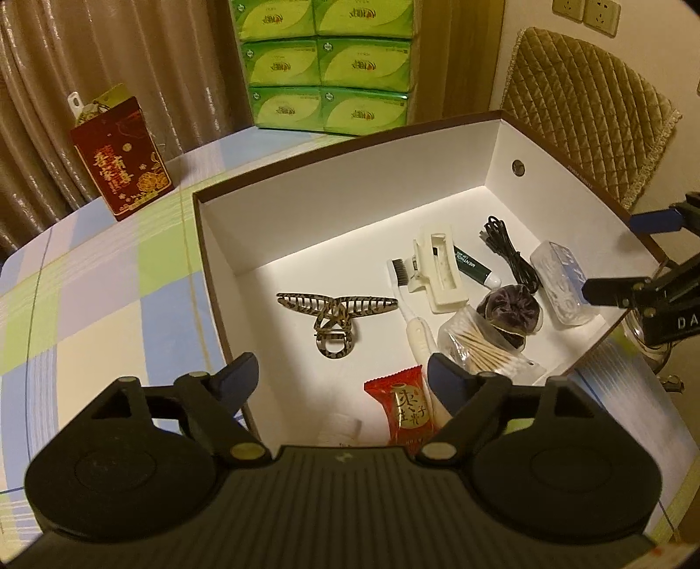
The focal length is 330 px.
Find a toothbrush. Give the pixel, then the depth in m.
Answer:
(418, 338), 0.269 m

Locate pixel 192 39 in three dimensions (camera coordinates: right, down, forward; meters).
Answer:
(-0.572, -0.907, 0.883)

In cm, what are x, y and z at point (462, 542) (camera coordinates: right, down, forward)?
(1.8, 4.1, 3.6)

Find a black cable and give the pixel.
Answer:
[510,254]

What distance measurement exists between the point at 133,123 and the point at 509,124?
0.456m

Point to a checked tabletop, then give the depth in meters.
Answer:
(110, 298), 0.322 meters

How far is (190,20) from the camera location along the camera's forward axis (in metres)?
0.818

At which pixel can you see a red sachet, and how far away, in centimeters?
[409, 405], 22.0 centimeters

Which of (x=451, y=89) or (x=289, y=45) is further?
(x=451, y=89)

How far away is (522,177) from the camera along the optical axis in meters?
0.323

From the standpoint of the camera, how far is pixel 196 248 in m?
0.360

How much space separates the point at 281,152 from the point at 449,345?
37.2 centimetres

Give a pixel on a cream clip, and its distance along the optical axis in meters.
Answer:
(438, 272), 0.288 meters

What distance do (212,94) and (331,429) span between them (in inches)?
53.14

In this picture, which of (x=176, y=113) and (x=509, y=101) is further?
(x=176, y=113)

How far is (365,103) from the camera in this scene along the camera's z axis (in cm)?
42.1

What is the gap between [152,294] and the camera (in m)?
0.324

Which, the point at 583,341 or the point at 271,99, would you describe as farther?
the point at 271,99

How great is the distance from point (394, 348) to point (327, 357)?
59 mm

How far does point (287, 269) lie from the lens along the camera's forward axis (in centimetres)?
33.1

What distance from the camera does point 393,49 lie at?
344 millimetres

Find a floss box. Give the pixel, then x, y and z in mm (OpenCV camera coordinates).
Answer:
[562, 280], at (204, 1, 255)

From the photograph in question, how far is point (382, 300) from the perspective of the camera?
286mm
